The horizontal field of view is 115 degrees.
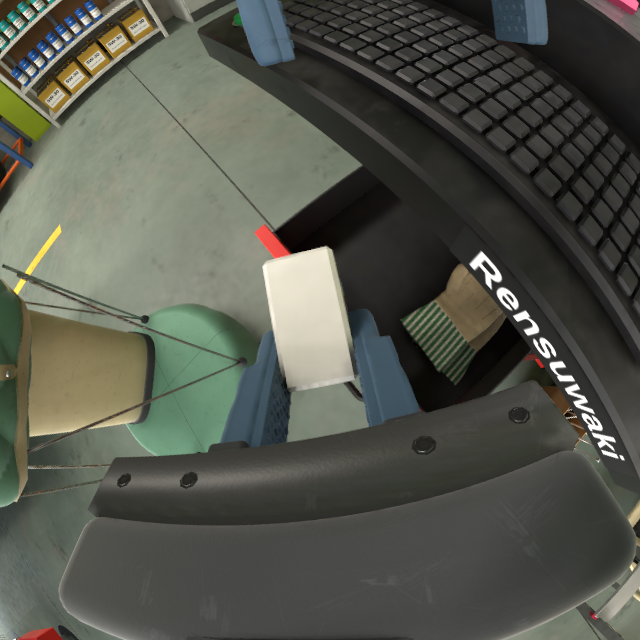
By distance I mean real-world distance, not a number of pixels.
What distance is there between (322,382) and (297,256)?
0.051m

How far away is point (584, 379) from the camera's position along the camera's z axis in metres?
0.144

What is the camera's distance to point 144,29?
1433 millimetres

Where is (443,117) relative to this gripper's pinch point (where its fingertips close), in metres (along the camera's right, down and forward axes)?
(0.077, -0.134, 0.007)

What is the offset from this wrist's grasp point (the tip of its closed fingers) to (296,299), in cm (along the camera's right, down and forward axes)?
(-0.9, -1.6, -2.8)

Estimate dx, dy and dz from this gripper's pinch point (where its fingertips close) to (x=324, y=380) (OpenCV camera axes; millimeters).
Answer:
(2, 15, -34)

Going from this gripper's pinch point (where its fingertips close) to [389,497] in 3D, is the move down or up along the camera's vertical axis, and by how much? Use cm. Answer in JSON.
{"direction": "down", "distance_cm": 2.2}

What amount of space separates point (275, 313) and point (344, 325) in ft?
0.091

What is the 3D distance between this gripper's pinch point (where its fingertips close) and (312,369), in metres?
0.034

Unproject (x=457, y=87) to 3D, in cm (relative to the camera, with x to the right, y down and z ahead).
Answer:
(9.4, -15.9, 16.2)

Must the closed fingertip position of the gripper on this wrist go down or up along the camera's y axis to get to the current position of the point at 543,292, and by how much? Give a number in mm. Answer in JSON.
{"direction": "up", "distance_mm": 24}

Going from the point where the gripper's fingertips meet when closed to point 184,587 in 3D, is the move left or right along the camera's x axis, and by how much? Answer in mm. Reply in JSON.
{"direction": "left", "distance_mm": 23}

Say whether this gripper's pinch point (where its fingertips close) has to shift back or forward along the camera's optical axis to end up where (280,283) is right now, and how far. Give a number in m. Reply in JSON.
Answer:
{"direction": "back", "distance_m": 0.026}

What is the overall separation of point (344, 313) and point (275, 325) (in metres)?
0.028

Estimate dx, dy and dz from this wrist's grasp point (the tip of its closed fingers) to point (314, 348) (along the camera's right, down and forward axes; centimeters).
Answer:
(-0.2, 0.2, -3.1)

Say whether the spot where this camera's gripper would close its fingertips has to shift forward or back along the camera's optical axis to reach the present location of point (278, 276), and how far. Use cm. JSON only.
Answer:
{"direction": "back", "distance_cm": 2.5}

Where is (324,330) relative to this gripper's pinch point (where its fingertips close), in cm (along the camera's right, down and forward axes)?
(0.2, -0.4, -3.1)

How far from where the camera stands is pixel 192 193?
1.224m

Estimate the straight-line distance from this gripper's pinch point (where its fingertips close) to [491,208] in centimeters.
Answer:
12.7

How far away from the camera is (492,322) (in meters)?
0.568
